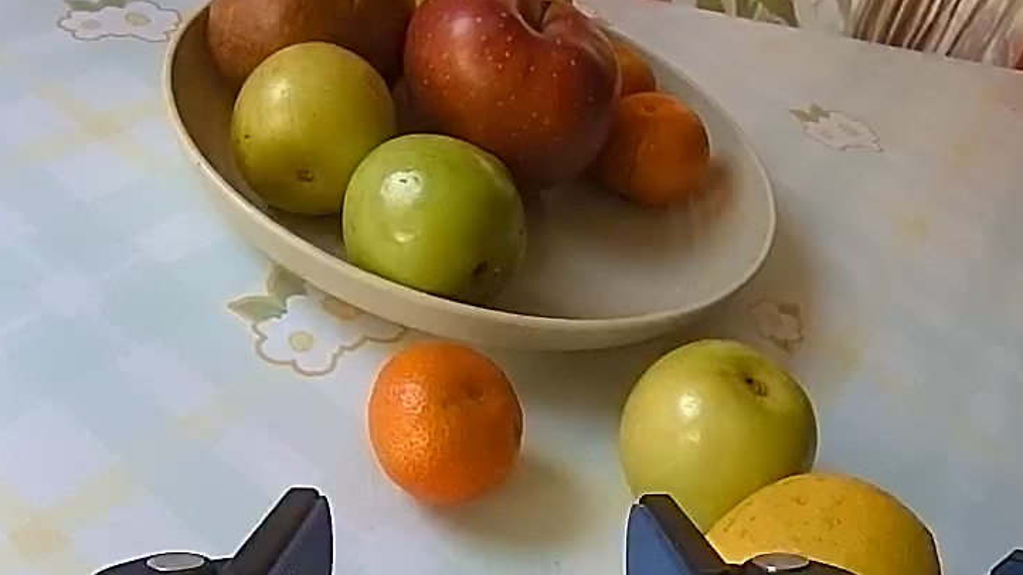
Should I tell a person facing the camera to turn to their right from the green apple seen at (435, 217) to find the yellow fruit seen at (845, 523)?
no
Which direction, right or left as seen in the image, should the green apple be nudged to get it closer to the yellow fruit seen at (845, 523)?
right
